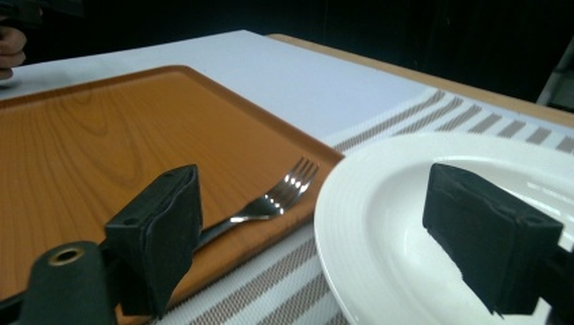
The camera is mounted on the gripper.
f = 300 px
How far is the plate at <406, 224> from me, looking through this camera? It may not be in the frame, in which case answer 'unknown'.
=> 19.2 centimetres
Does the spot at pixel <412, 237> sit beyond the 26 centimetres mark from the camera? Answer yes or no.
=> no
